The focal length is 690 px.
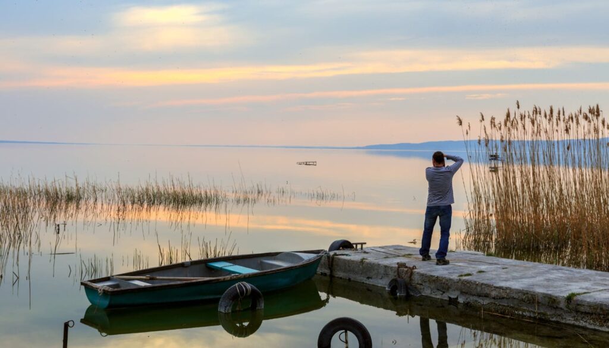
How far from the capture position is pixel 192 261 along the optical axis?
10.3 metres

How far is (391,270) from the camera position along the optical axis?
10.3 metres

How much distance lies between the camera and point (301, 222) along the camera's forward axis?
20.4 m

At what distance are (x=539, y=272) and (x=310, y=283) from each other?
11.7ft

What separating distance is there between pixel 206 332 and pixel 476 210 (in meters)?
7.54

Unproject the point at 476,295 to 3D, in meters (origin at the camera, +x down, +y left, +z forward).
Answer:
(1.59, -2.25, 9.02)

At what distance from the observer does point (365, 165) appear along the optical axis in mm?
71938

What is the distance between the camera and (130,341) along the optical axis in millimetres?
8242

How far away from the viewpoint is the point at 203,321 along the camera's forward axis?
8953 mm

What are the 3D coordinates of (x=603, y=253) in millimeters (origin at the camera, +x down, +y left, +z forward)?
(1278, -4839, 11109)

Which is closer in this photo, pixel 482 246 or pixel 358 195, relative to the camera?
pixel 482 246

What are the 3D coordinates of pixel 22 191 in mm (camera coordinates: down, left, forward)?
(543, 8594, 20938)

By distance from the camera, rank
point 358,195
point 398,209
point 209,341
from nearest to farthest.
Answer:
point 209,341
point 398,209
point 358,195

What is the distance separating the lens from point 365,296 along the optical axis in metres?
10.2

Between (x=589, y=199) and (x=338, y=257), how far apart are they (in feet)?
14.8

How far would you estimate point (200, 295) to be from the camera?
9297mm

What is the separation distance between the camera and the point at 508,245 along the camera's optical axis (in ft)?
42.8

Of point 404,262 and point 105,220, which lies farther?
point 105,220

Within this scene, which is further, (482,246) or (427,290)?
(482,246)

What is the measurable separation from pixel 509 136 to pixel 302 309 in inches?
238

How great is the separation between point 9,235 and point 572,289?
1109cm

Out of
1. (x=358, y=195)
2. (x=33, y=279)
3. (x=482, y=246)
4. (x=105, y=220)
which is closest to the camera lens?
(x=33, y=279)

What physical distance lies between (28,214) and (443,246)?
12289 millimetres
